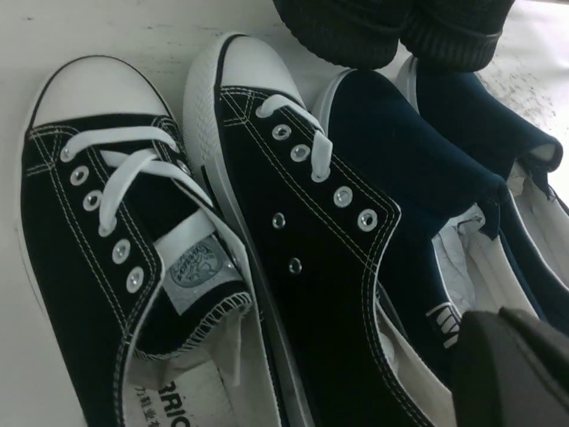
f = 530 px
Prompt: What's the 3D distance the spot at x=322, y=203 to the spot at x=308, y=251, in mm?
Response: 23 millimeters

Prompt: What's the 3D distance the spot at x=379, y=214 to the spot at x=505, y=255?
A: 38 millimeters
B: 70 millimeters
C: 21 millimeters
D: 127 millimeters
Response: D

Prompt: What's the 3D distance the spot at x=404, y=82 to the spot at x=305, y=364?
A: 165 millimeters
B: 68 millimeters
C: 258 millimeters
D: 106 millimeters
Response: C

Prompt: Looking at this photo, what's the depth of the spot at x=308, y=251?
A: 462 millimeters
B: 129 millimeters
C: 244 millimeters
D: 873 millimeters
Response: C

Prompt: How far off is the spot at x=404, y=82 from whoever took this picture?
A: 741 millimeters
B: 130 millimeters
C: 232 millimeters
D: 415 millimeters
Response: D

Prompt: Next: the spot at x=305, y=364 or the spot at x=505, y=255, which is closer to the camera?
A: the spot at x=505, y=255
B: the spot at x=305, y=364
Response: B

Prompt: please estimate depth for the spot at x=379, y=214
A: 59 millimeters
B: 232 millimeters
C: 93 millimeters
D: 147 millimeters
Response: B

